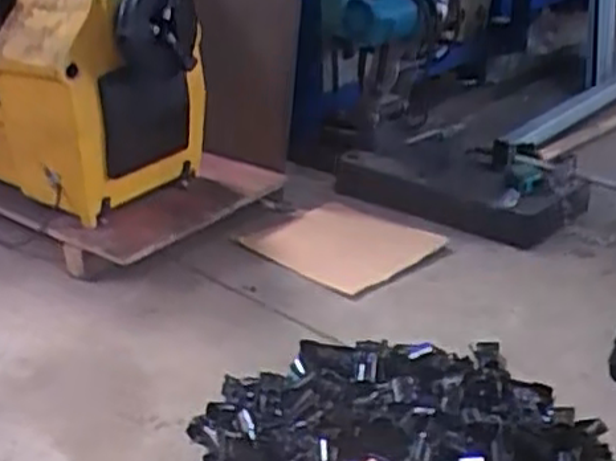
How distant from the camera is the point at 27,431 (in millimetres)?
1151

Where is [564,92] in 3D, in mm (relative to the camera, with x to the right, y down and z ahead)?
(677, -364, 2356)

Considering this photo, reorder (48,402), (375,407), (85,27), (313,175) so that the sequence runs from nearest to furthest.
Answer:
(375,407) < (48,402) < (85,27) < (313,175)

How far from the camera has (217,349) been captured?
52.51 inches

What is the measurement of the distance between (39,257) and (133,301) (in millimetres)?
224

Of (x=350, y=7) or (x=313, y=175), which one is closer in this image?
(x=350, y=7)

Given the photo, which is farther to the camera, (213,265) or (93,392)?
(213,265)

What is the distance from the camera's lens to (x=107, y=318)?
1369 mm

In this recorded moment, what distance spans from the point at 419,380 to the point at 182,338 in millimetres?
420

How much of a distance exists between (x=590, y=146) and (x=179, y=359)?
3.858 ft

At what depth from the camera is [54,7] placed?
136.0 cm

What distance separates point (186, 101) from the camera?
4.911 ft

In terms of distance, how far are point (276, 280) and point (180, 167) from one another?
0.952 ft

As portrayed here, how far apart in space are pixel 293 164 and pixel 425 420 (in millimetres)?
1000

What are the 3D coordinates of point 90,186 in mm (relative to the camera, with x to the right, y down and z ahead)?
(-354, -72, 1426)

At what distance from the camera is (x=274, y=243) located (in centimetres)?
163.2

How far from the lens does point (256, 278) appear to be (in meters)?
1.47

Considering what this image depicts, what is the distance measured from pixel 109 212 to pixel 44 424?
41.5 centimetres

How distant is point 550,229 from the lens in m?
1.61

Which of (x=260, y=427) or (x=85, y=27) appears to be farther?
(x=85, y=27)

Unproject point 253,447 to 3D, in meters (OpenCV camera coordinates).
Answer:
(-0.066, 0.262, 1.051)

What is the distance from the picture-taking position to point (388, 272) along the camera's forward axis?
1.53m

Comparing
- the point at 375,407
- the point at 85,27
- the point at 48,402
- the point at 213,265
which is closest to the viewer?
the point at 375,407
